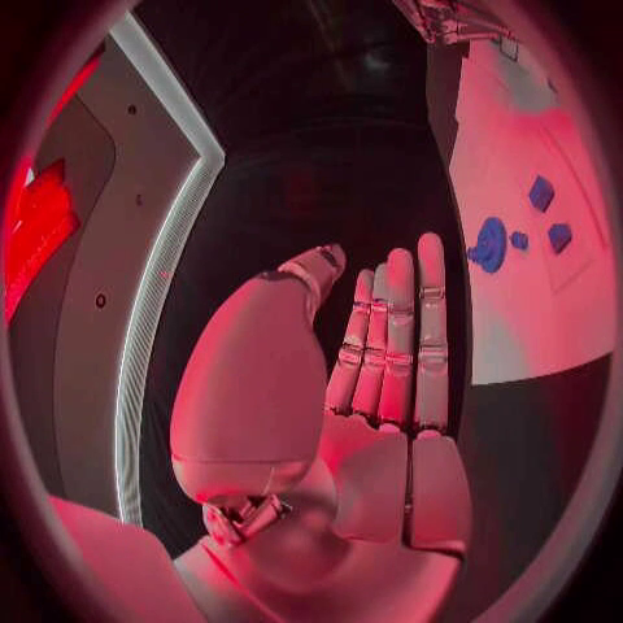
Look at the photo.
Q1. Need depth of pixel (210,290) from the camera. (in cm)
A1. approx. 97.8 cm

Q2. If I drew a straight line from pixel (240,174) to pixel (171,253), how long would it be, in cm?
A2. approx. 82.8 cm

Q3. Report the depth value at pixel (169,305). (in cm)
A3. approx. 121.9 cm

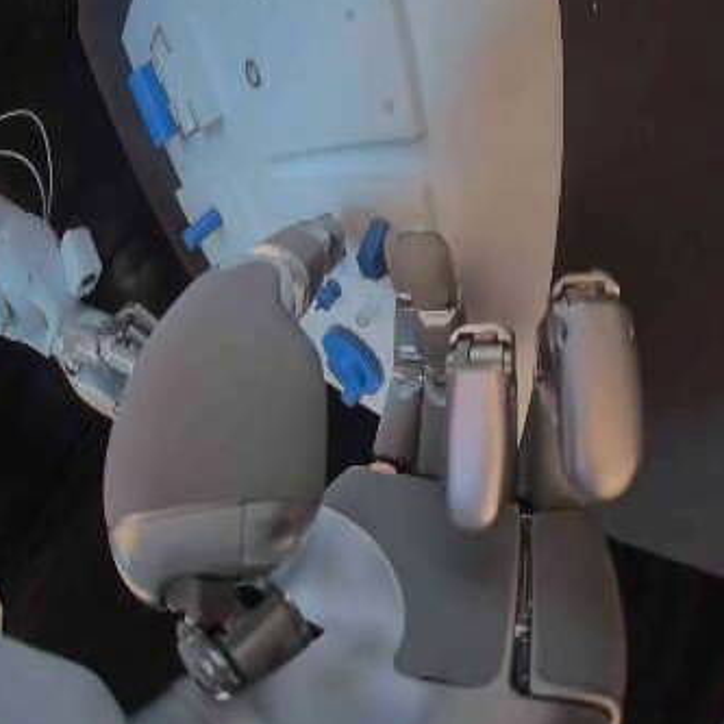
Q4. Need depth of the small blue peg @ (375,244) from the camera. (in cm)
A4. approx. 11.9 cm

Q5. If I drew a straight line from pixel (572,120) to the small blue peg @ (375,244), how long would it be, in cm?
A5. approx. 8.4 cm

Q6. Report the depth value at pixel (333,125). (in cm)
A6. approx. 10.6 cm

